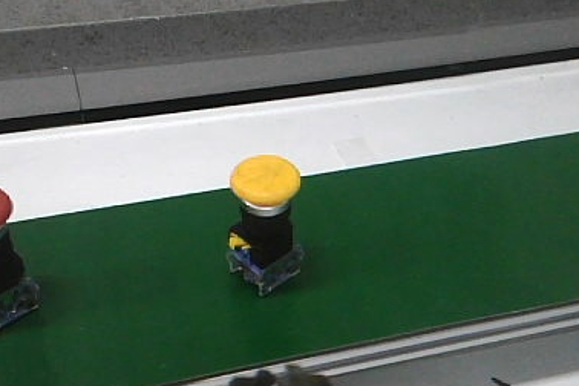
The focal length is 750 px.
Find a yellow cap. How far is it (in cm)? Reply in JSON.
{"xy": [264, 179], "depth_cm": 39.2}
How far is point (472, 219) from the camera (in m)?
0.481
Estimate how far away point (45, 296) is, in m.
0.431
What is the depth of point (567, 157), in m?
0.529
